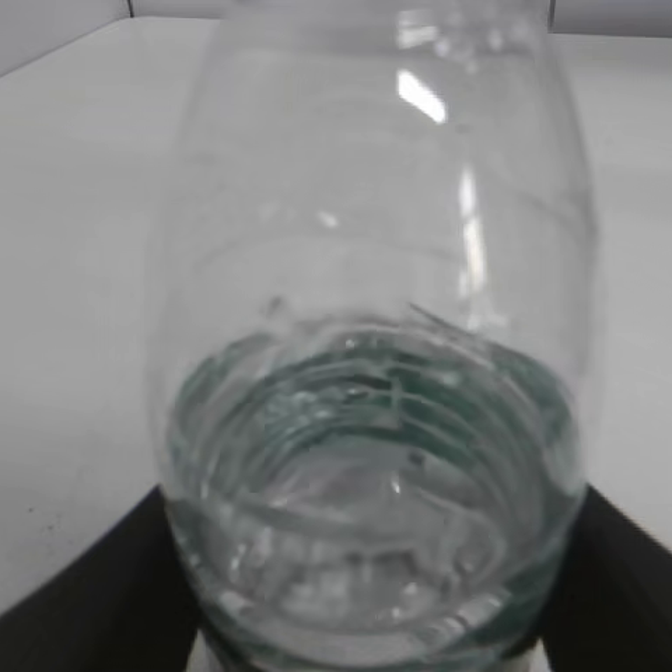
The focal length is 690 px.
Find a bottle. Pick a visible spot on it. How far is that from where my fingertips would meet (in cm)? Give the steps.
Where the fingertips would meet: pixel (370, 516), depth ≈ 12.0 cm
Bottle: pixel (374, 251), depth ≈ 31.0 cm
Ahead = object depth - fingertip depth = 31.0 - 12.0 = 19.0 cm
Right of the fingertips ≈ 0.6 cm
Down from the fingertips ≈ -6.3 cm
Distance = √(ahead² + right² + down²) = √(19.0² + 0.6² + (-6.3)²) = 20.0 cm
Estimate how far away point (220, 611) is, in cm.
9.6
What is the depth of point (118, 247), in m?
0.325
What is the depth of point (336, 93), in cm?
45.6
